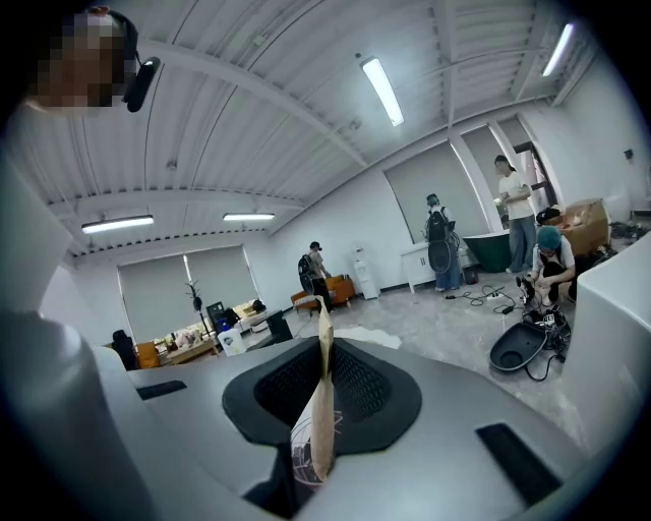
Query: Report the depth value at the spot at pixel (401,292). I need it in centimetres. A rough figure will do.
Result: 287 centimetres, roughly.
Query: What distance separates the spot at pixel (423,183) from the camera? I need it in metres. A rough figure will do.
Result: Its depth is about 2.61 metres.
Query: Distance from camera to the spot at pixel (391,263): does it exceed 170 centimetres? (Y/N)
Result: Y.
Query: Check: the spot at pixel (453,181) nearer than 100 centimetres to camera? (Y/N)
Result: N.
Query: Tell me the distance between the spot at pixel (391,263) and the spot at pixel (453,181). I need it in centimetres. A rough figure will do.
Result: It's about 212 centimetres.
